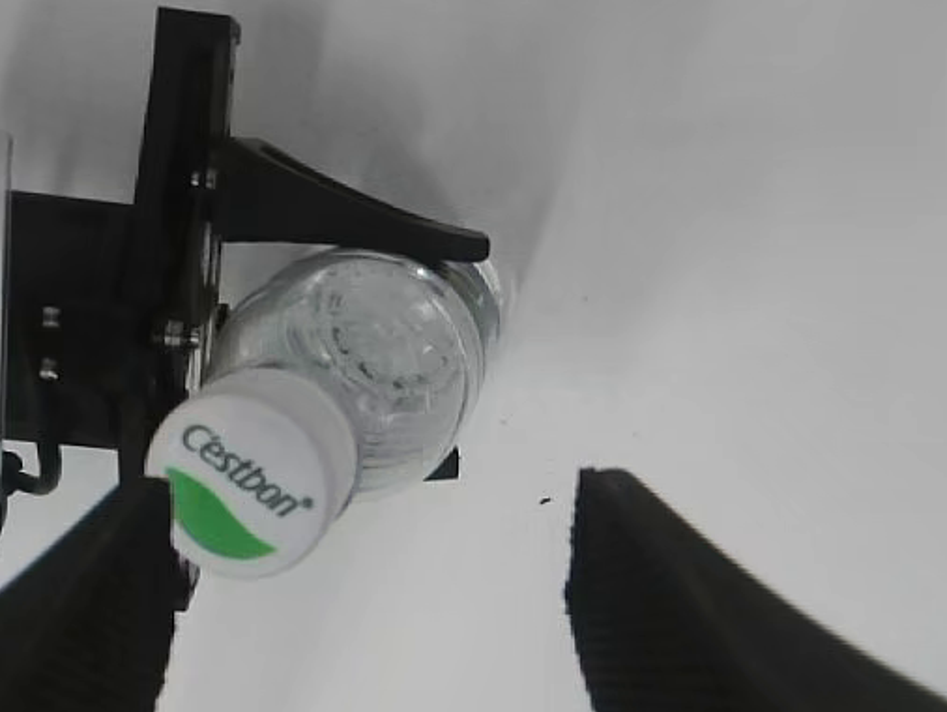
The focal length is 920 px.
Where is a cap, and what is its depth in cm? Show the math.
Location: (255, 458)
Opposite edges: (198, 392), (309, 550)
Apparent size = √((309 − 198)² + (550 − 392)²) = 193 px
Real size ≈ 2.9 cm
Distance from the camera = focal length × real size ÷ apparent size = 920 × 2.9 ÷ 193 = 13.8 cm
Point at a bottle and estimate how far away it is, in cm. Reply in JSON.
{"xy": [347, 370], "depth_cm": 19.0}
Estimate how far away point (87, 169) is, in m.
0.33
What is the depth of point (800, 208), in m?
0.28
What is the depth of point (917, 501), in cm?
28.9
